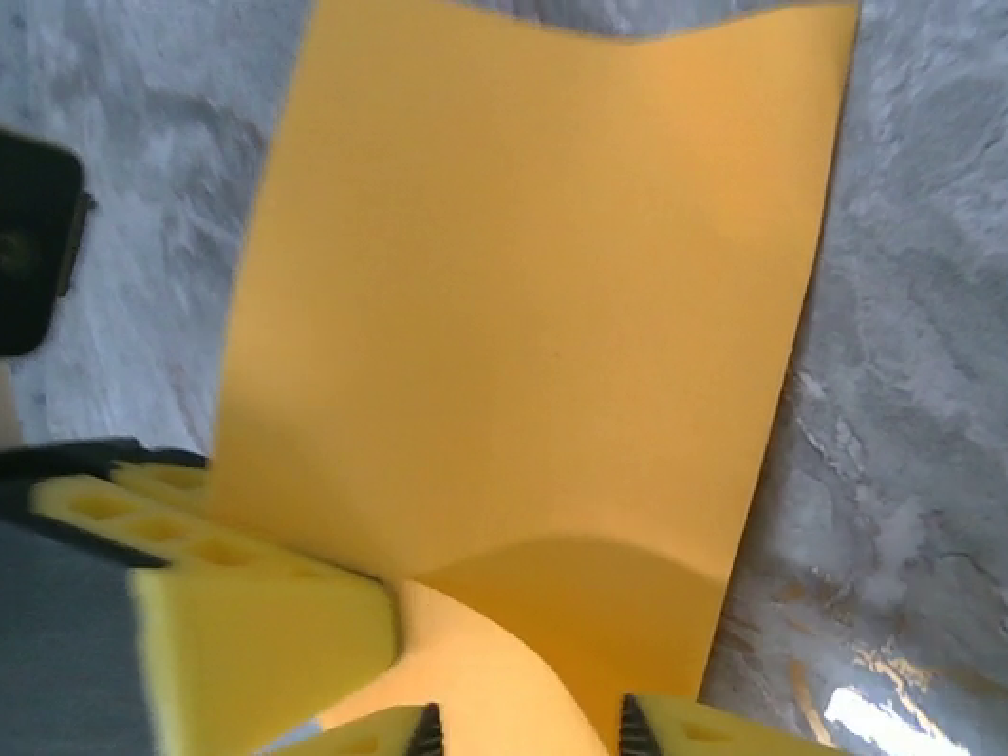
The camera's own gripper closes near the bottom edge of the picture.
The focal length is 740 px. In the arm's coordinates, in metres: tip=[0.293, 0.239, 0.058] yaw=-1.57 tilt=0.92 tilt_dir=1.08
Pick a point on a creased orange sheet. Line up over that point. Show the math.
Creased orange sheet: pixel (530, 247)
Spot straight below the gripper: (731, 655)
Gap right in the picture ≈ -0.031 m
Gap up in the picture ≈ 0.070 m
Picture right, in the arm's axes = (cos(yaw), sin(yaw)) = (cos(-1.57), sin(-1.57)) = (0.001, -1.000)
Picture up, in the arm's axes = (-sin(yaw), cos(yaw)) = (1.000, 0.001)
Move = gap right × picture right + gap up × picture up = -0.031 × (0.001, -1.000) + 0.070 × (1.000, 0.001) = (0.070, 0.031) m
New position = tip + move = (0.293, 0.239) + (0.070, 0.031) = (0.363, 0.270) m
Length of the move = √(0.070² + 0.031²) = 0.077 m
Lined up to begin with (within 0.02 m)? 0.077 ≥ 0.02, so no
